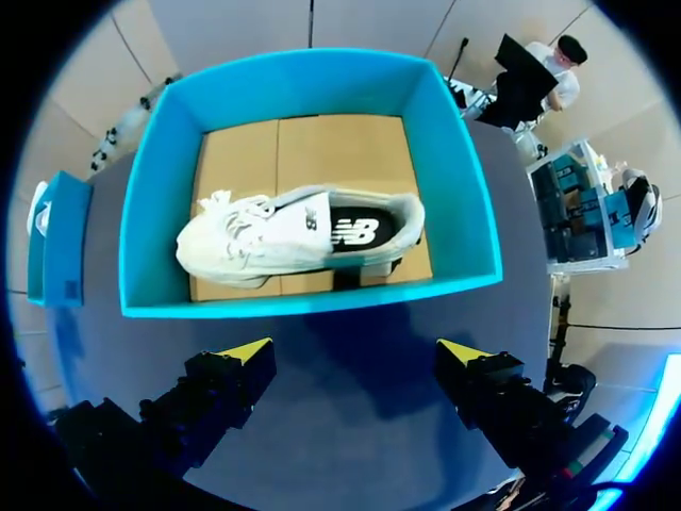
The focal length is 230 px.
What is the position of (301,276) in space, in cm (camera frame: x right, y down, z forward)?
(-7.0, 1.9, 28.7)

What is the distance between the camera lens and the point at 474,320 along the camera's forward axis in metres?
0.318

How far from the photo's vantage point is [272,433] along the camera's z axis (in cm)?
25.5

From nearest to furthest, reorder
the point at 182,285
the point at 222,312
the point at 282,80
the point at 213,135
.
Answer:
1. the point at 222,312
2. the point at 282,80
3. the point at 182,285
4. the point at 213,135

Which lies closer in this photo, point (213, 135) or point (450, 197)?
point (450, 197)

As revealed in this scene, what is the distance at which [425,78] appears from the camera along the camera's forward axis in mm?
224

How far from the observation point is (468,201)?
0.690 feet

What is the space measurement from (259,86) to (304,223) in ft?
0.761

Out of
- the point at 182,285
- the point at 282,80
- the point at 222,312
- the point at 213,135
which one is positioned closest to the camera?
the point at 222,312

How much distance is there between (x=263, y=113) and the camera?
27.8cm

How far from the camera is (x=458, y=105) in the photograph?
4.113 feet

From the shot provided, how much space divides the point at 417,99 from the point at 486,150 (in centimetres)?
21.0

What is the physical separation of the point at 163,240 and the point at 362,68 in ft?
1.117

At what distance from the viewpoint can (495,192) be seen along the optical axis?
35.6 centimetres

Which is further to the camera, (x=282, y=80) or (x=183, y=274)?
(x=183, y=274)

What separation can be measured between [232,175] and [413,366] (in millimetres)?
393

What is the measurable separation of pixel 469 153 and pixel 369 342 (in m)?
0.263

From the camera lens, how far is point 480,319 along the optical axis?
32.0 centimetres

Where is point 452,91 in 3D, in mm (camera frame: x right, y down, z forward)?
(729, -1282, 1201)

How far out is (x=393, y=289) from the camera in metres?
0.167

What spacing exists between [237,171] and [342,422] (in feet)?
1.333

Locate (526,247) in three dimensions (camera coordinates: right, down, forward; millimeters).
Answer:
(341, -29, 353)
